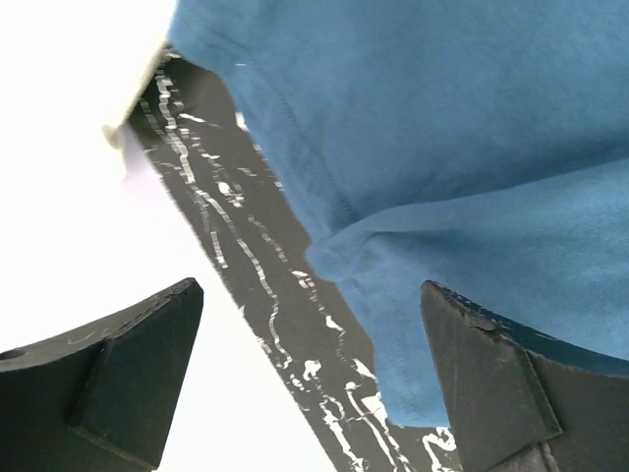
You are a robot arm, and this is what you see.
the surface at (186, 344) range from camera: 5.2 in
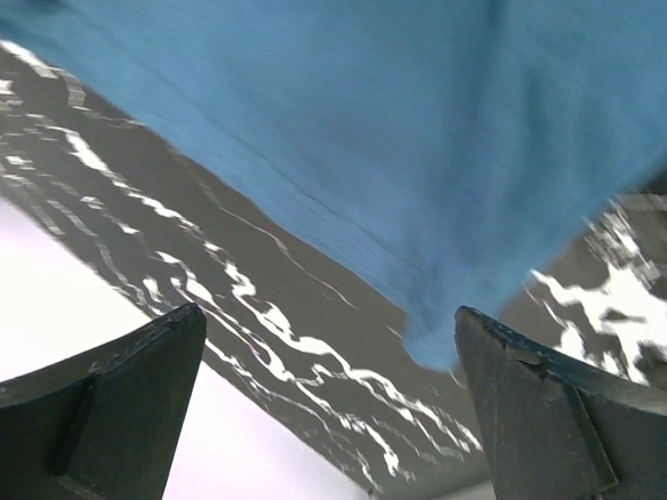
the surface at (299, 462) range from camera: 15.4 in
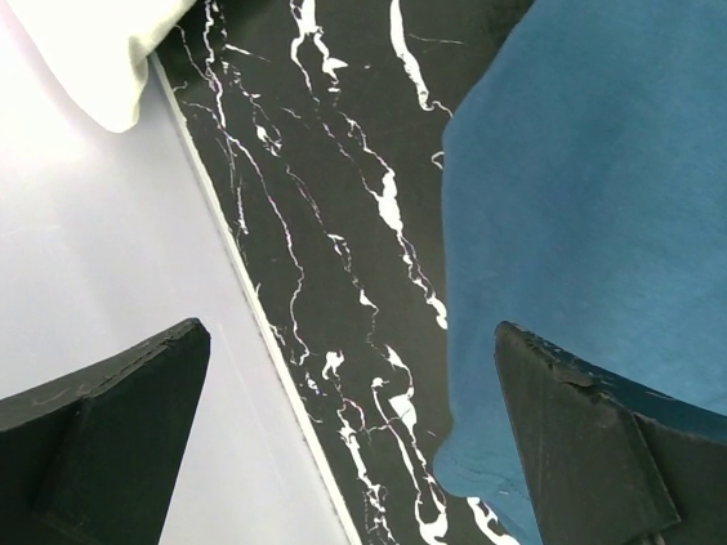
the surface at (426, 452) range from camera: 10.6 in
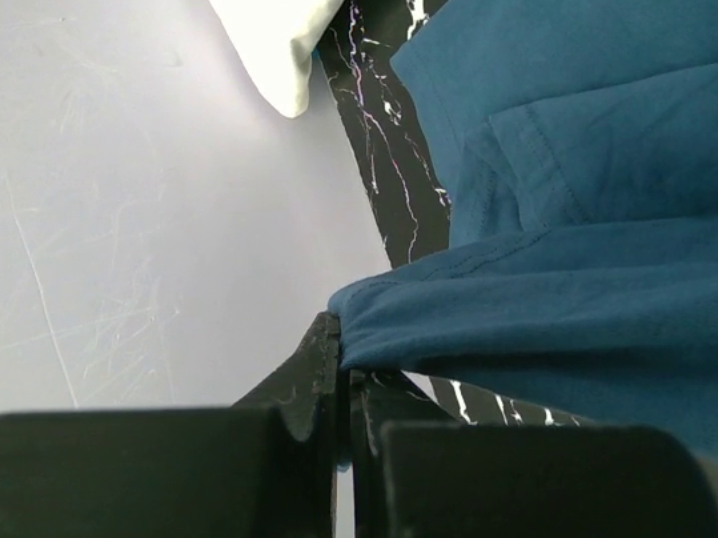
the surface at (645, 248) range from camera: 7.3 in
